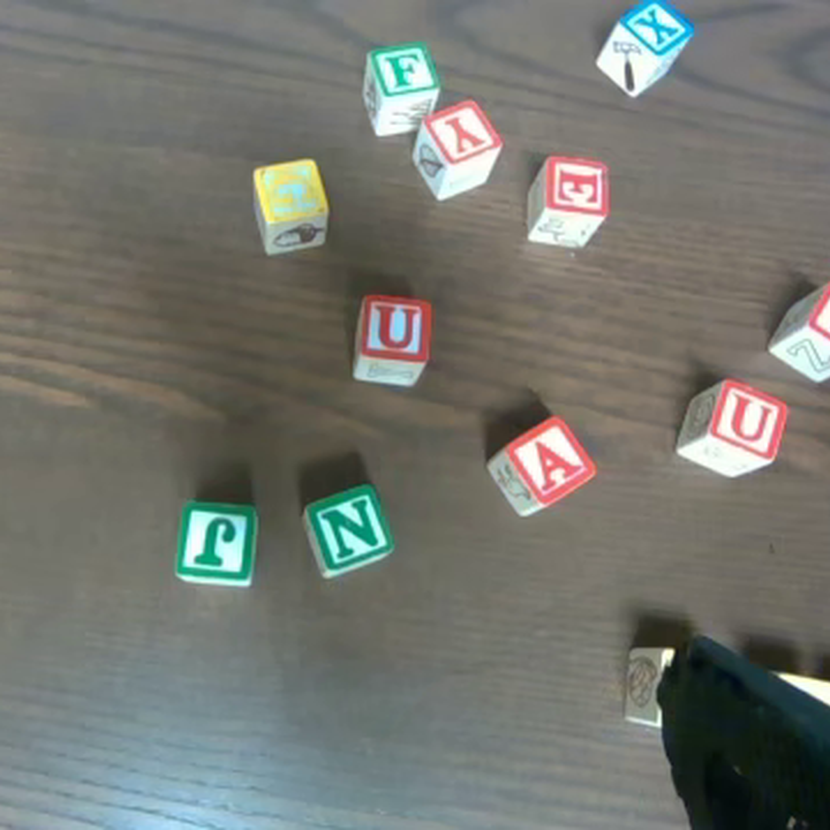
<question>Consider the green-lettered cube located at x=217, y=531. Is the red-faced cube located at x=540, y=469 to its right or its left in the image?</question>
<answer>right</answer>
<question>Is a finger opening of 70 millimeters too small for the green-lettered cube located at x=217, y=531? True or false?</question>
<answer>false</answer>
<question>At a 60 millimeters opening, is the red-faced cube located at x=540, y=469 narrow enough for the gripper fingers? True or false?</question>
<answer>true</answer>
